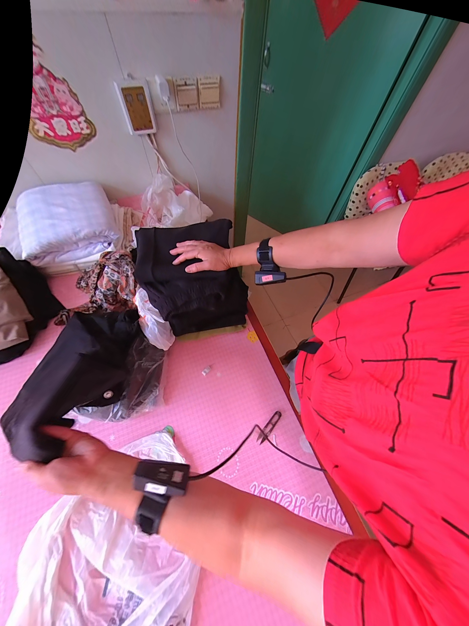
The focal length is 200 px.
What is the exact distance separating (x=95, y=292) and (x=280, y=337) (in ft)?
4.022

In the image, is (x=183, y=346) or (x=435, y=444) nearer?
(x=435, y=444)

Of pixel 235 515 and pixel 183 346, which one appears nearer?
pixel 235 515

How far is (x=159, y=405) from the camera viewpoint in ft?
1.867

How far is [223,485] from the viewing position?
29.8cm

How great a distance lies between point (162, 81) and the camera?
600mm

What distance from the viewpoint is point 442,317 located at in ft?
0.579

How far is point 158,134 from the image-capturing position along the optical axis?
732 millimetres

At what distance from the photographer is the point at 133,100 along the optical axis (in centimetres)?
62.6

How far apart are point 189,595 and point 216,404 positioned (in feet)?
1.131

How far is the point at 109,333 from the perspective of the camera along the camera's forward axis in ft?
1.786

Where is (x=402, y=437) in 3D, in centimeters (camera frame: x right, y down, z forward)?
(14.6, 10.8, 17.5)

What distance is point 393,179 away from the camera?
1144mm

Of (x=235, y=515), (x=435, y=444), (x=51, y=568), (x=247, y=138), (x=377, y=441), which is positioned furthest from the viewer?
(x=247, y=138)

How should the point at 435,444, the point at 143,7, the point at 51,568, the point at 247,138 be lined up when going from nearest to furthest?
the point at 435,444, the point at 51,568, the point at 143,7, the point at 247,138

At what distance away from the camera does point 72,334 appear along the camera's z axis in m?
0.528

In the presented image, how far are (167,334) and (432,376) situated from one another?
561 mm

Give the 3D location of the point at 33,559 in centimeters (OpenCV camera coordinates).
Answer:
(-40.7, 49.9, 40.9)

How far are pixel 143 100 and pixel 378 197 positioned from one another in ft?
4.295

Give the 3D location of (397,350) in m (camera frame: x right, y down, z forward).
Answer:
(0.166, 0.038, 0.205)

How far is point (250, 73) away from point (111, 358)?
37.27 inches

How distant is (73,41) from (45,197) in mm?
420

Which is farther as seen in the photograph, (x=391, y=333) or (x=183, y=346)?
(x=183, y=346)
